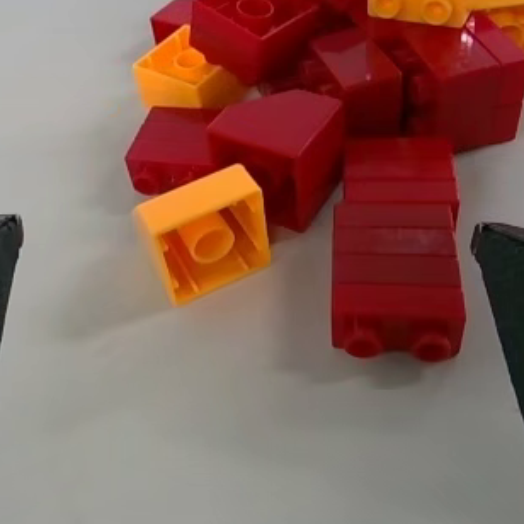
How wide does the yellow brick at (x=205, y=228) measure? Approximately 3.2 cm.
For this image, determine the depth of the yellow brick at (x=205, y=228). Its depth is about 17.2 cm.
